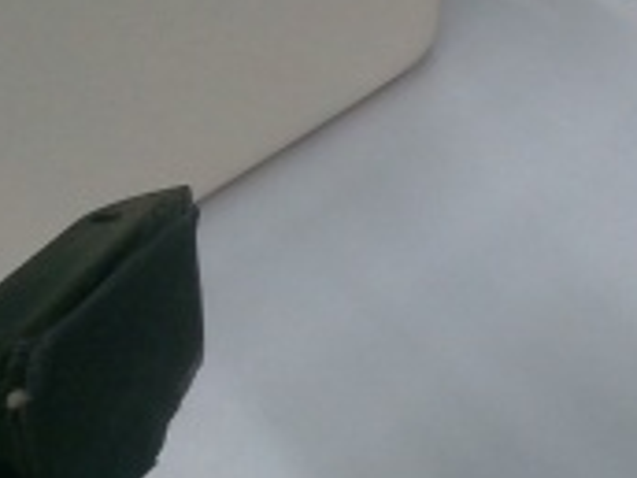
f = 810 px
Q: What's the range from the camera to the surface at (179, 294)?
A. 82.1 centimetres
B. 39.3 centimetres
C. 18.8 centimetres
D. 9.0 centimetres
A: D
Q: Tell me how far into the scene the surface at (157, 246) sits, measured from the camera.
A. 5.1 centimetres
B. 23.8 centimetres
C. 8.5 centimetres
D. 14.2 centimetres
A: C
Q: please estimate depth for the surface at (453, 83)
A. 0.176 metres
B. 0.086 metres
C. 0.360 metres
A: C
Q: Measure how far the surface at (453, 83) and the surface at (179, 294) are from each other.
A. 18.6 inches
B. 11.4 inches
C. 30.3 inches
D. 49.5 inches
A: B
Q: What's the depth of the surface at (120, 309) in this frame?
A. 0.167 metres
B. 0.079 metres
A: B
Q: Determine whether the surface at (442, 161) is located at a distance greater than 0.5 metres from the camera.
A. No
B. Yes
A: A
